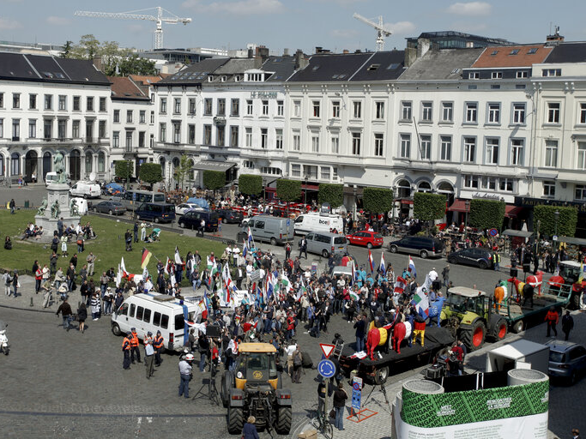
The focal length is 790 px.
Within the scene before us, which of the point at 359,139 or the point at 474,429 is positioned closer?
the point at 474,429

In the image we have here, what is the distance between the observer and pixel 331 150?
73289 millimetres

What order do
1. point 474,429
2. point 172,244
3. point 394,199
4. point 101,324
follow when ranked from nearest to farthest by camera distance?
point 474,429 → point 101,324 → point 172,244 → point 394,199

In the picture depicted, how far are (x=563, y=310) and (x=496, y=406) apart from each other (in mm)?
22042

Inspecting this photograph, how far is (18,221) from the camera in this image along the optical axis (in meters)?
61.6

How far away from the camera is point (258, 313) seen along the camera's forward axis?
33918 millimetres

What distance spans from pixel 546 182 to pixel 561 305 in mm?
23426

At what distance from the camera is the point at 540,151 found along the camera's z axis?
60.1 metres

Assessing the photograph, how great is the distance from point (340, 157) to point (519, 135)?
56.7 feet

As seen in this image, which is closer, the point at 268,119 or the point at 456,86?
the point at 456,86

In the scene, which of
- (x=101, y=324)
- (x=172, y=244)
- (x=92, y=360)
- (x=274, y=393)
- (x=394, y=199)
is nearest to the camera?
(x=274, y=393)

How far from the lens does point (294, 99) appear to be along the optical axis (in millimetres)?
76688

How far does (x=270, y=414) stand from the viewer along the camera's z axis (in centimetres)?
2369

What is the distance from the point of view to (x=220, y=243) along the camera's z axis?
188 ft

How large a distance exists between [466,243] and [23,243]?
30.6m

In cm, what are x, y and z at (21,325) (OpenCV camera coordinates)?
(-1222, 476, 3540)

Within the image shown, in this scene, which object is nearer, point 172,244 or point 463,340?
point 463,340

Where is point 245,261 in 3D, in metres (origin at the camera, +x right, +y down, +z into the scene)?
(-2.77, 2.49, 46.18)

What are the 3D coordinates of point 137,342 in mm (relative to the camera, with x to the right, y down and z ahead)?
(-5883, 4664, 29824)

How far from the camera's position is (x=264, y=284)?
38917 millimetres

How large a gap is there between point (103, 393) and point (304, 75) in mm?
54102

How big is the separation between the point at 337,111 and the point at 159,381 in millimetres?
47981

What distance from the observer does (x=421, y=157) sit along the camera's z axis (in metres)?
67.0
